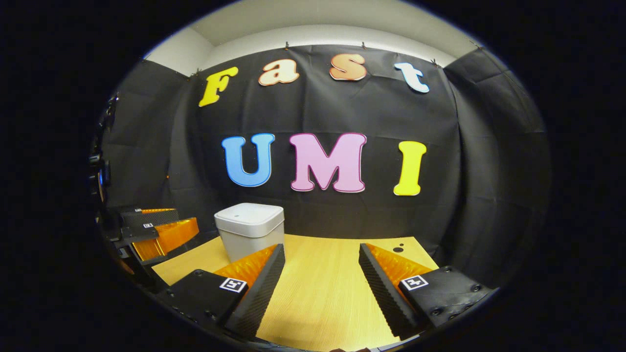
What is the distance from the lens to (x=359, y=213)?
2.518 feet

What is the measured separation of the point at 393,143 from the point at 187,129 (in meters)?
1.20

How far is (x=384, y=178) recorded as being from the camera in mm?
713

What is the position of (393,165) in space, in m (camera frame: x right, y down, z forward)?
(0.385, -0.085, 0.696)

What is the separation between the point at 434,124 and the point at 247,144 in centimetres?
104.1

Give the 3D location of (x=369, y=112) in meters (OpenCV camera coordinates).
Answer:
(0.271, -0.382, 0.671)

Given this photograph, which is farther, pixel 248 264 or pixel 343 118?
pixel 343 118

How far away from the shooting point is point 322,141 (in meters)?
0.71

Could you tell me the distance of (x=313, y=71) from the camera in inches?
26.27

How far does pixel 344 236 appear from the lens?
82.1cm

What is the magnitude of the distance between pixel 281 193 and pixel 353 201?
1.216ft

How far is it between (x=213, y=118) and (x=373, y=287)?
1.04 meters

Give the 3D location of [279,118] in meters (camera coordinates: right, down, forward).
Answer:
(-0.180, -0.357, 0.720)

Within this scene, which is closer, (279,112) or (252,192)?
(279,112)

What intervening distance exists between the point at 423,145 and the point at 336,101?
523 mm

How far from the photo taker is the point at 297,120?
712mm

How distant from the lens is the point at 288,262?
1.957ft

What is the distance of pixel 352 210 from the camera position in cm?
76.9

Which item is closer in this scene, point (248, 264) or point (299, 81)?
point (248, 264)

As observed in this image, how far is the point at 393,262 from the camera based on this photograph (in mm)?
96

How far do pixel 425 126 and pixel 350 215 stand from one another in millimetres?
697
